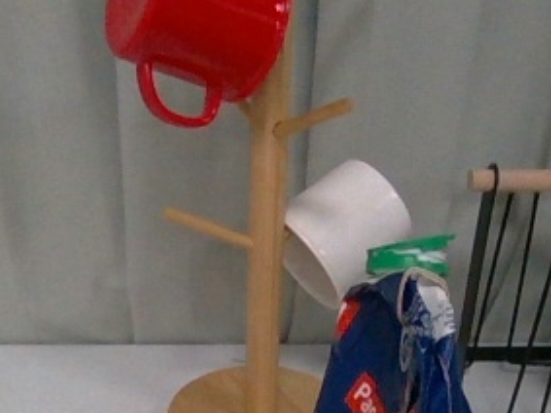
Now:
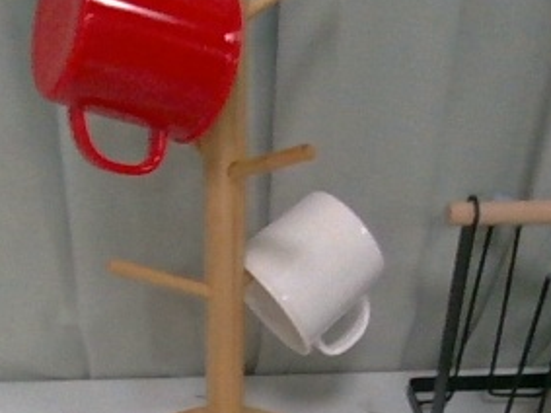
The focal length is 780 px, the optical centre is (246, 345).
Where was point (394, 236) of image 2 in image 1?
[421, 209]
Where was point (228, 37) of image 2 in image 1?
[278, 7]
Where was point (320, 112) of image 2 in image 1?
[354, 88]
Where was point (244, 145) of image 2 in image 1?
[287, 107]
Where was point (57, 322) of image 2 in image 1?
[107, 285]
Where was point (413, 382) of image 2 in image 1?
hidden
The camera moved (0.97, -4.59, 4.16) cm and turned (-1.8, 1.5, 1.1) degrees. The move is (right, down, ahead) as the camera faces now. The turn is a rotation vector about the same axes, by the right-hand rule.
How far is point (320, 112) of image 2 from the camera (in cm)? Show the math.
In image 1: (354, 88)
Lens distortion: small
Corrected for the turn = (354, 88) rotated by (1.8, -1.5, -1.1) degrees = (329, 60)
Parallax in y = 60 - 112 = -52 px
Pixels from centre = 60 - 345 = -285 px
Depth = (focal length * move down - pixels from centre * move ahead) / parallax = (780 * (-4.59) - (-285) * 4.16) / (-52) = (-3580.2 - (-1185.6)) / (-52) = -2394.6 / (-52) = 46.0 cm
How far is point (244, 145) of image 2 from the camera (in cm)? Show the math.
In image 1: (287, 107)
Lens distortion: small
Corrected for the turn = (287, 107) rotated by (1.8, -1.5, -1.1) degrees = (262, 80)
Parallax in y = 80 - 145 = -65 px
Pixels from centre = 80 - 345 = -265 px
Depth = (focal length * move down - pixels from centre * move ahead) / parallax = (780 * (-4.59) - (-265) * 4.16) / (-65) = (-3580.2 - (-1102.4)) / (-65) = -2477.8 / (-65) = 38.1 cm
